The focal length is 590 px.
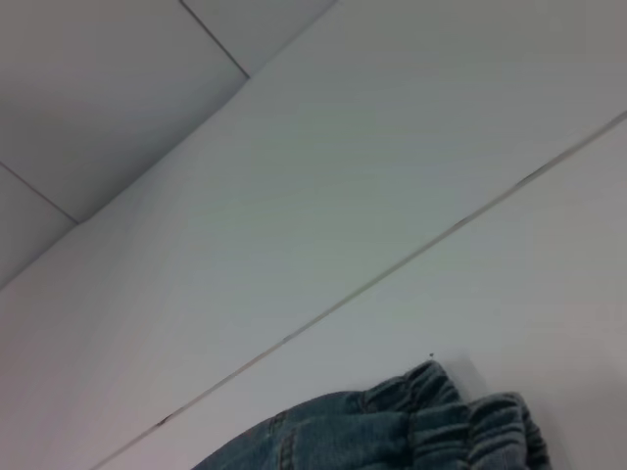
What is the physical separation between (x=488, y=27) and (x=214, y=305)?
332 millimetres

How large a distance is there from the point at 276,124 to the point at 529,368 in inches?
19.39

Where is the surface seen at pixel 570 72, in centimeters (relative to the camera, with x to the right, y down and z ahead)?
(16.4, -10.8, 39.2)

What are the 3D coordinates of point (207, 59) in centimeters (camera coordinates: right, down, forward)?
(-16.2, -25.9, 86.5)

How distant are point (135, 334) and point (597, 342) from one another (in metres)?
0.432

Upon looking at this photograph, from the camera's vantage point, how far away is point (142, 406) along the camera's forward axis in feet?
1.536

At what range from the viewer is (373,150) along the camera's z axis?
0.500 m

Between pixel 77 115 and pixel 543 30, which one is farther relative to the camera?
pixel 77 115

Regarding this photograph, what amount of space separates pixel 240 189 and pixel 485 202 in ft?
1.100

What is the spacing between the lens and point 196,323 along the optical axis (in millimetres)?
502

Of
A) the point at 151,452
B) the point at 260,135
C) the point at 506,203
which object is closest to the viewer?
the point at 506,203

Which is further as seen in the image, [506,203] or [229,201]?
[229,201]

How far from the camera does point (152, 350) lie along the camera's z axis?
522mm

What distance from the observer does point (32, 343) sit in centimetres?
75.5

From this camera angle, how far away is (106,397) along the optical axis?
1.713 feet

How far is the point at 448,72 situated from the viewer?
50.5 cm

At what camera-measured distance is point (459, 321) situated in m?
0.310
